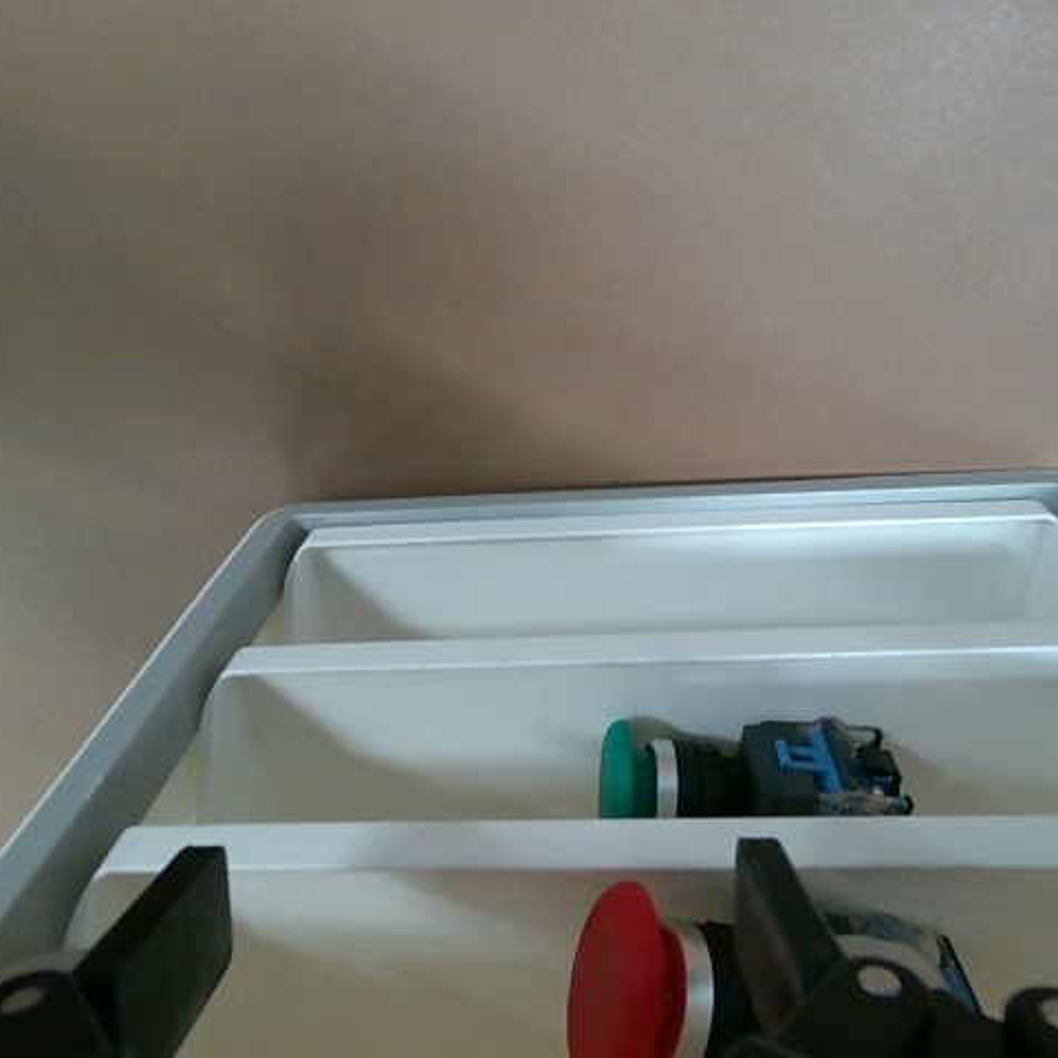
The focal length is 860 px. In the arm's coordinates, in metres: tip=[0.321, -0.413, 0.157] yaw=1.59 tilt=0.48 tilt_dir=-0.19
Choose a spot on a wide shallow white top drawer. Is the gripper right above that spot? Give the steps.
Wide shallow white top drawer: at (554, 871)
Where the gripper would land: (484, 861)
Offset right in the picture ≈ 0.014 m
Offset up in the picture ≈ 0.001 m
Picture right, in the arm's axes = (cos(yaw), sin(yaw)) = (cos(1.59), sin(1.59)) = (-0.019, 1.000)
Picture up, in the arm's axes = (-sin(yaw), cos(yaw)) = (-1.000, -0.019)
Move = offset right · picture right + offset up · picture up = 0.014 · (-0.019, 1.000) + 0.001 · (-1.000, -0.019) = (-0.001, 0.014) m
Goal = tip + move = (0.321, -0.413) + (-0.001, 0.014) = (0.320, -0.399) m
Distance to move = √((-0.001)² + 0.014²) = 0.014 m
Lined up (within 0.02 m)? 0.014 < 0.02, so yes
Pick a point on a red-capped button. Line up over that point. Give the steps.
Red-capped button: at (622, 970)
Where the gripper would land: (484, 861)
Offset right in the picture ≈ 0.027 m
Offset up in the picture ≈ -0.008 m
Picture right, in the arm's axes = (cos(yaw), sin(yaw)) = (cos(1.59), sin(1.59)) = (-0.019, 1.000)
Picture up, in the arm's axes = (-sin(yaw), cos(yaw)) = (-1.000, -0.019)
Move = offset right · picture right + offset up · picture up = 0.027 · (-0.019, 1.000) + (-0.008) · (-1.000, -0.019) = (0.007, 0.027) m
Goal = tip + move = (0.321, -0.413) + (0.007, 0.027) = (0.328, -0.386) m
Distance to move = √(0.007² + 0.027²) = 0.028 m
Lined up before the move (within 0.02 m)? 0.028 ≥ 0.02, so no
